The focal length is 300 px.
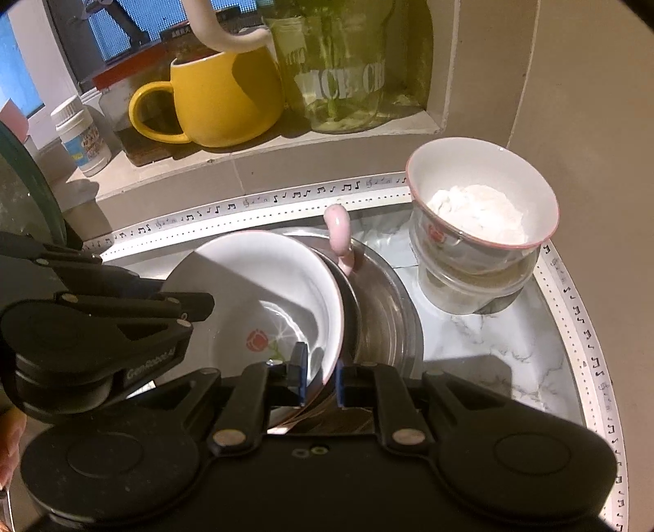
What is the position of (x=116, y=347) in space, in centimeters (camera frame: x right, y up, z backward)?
(-6.6, -2.2, -8.1)

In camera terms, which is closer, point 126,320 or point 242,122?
point 126,320

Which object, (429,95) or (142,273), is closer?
(429,95)

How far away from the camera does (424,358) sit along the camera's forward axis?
244 mm

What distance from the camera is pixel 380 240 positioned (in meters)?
0.308

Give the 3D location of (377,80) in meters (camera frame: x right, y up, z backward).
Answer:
(0.043, 0.148, -0.191)

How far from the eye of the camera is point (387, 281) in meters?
0.226

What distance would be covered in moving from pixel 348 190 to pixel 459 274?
0.126m

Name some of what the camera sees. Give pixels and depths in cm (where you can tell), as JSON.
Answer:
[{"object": "glass jar marked ICE", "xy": [339, 66]}, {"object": "table", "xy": [510, 351], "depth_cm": 23.4}, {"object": "glass bowl", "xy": [469, 282]}, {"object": "yellow mug", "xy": [220, 98], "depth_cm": 18.3}, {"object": "white bottle", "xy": [83, 138], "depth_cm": 21.9}, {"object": "pink curved handle", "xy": [341, 233], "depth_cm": 20.1}]

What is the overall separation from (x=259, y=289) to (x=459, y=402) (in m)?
0.139

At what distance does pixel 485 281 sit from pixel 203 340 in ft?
0.636

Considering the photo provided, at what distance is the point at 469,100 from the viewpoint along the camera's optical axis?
7.64 inches

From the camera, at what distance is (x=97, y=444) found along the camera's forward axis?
0.143 feet

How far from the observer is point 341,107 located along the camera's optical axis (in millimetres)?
204

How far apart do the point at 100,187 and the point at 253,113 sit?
0.175 meters

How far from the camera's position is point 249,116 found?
203 mm

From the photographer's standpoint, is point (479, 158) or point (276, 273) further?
point (479, 158)

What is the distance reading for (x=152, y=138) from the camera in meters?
0.204
